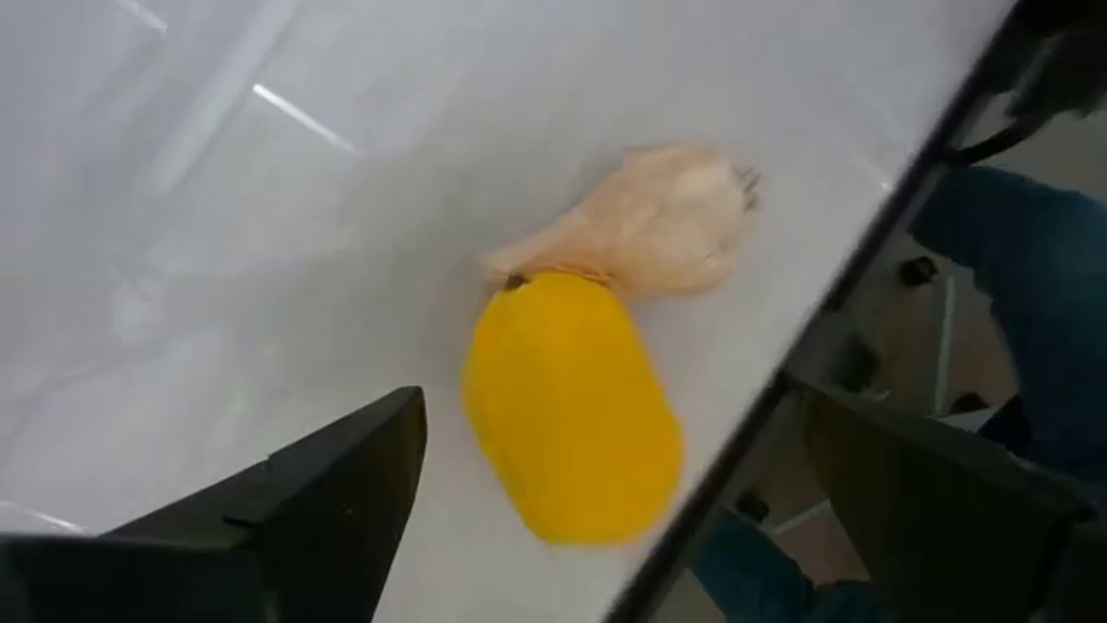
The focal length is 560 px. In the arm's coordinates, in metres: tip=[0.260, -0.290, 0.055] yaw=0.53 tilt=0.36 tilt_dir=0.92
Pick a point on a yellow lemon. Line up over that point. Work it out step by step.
Yellow lemon: at (571, 416)
Going straight down, the gripper lands at: (567, 376)
Offset right in the picture ≈ 0.001 m
Offset up in the picture ≈ -0.010 m
Picture right, in the arm's axes = (cos(yaw), sin(yaw)) = (cos(0.53), sin(0.53)) = (0.863, 0.506)
Picture up, in the arm's axes = (-sin(yaw), cos(yaw)) = (-0.506, 0.863)
Move = offset right × picture right + offset up × picture up = 0.001 × (0.863, 0.506) + (-0.010) × (-0.506, 0.863) = (0.006, -0.008) m
New position = tip + move = (0.260, -0.290) + (0.006, -0.008) = (0.266, -0.298) m
Distance to move = √(0.006² + (-0.008)²) = 0.010 m
Lined up already (within 0.02 m)? 0.010 < 0.02, so yes
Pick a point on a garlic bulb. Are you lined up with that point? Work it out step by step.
Garlic bulb: at (647, 239)
Going straight down, the gripper lands at: (567, 376)
Offset right in the picture ≈ 0.023 m
Offset up in the picture ≈ 0.031 m
Picture right, in the arm's axes = (cos(yaw), sin(yaw)) = (cos(0.53), sin(0.53)) = (0.863, 0.506)
Picture up, in the arm's axes = (-sin(yaw), cos(yaw)) = (-0.506, 0.863)
Move = offset right × picture right + offset up × picture up = 0.023 × (0.863, 0.506) + 0.031 × (-0.506, 0.863) = (0.004, 0.038) m
New position = tip + move = (0.260, -0.290) + (0.004, 0.038) = (0.264, -0.252) m
Distance to move = √(0.004² + 0.038²) = 0.038 m
Lined up (within 0.02 m)? 0.038 ≥ 0.02, so no
